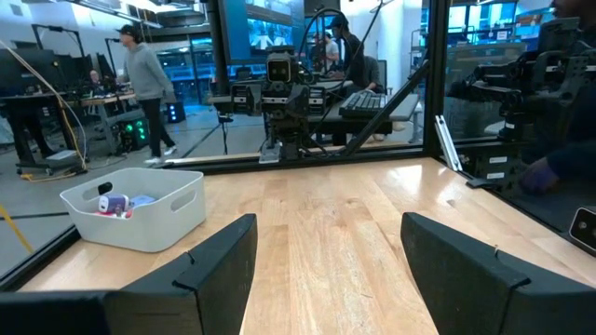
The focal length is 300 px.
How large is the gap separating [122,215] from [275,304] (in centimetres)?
31.2

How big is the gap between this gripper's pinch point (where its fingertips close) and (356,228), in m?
0.382

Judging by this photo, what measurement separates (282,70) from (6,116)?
3.968 metres

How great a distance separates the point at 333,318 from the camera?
0.315 m

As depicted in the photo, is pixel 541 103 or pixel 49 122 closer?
pixel 541 103

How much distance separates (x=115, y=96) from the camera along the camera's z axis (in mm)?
3563

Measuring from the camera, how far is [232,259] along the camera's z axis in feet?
0.256

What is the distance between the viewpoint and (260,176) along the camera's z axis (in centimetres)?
72.6

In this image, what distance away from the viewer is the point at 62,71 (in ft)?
10.830

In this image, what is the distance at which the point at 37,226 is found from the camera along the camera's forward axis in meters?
2.258

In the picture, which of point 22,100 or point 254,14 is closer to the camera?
point 254,14

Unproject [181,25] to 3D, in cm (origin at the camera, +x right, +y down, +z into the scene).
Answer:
(-174.2, -211.9, 436.5)

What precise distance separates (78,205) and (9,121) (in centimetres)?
380.9

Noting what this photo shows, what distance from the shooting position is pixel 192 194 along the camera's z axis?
48.7cm

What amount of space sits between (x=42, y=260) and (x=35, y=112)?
3878 millimetres

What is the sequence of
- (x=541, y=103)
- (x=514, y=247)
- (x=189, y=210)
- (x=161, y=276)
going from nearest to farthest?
(x=161, y=276)
(x=514, y=247)
(x=189, y=210)
(x=541, y=103)

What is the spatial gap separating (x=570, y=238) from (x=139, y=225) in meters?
0.594

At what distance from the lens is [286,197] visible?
0.605 metres

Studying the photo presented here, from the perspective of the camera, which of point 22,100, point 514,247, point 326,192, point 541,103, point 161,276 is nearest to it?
point 161,276

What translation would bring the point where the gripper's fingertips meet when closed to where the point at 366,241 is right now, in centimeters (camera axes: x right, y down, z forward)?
(8.6, 8.5, 33.2)

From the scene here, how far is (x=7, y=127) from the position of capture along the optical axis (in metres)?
3.545

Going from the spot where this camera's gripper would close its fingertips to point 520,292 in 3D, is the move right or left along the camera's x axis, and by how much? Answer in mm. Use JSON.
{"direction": "right", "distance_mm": 31}

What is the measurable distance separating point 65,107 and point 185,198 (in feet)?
12.532

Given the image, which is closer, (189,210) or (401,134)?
(189,210)

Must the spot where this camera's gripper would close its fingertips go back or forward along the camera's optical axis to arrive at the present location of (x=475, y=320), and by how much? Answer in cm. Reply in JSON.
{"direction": "back", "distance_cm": 4.1}

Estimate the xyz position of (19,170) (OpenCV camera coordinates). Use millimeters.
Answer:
(-3114, 0, 3301)

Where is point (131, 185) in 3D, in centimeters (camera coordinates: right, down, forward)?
(-33.0, 2.9, 58.6)
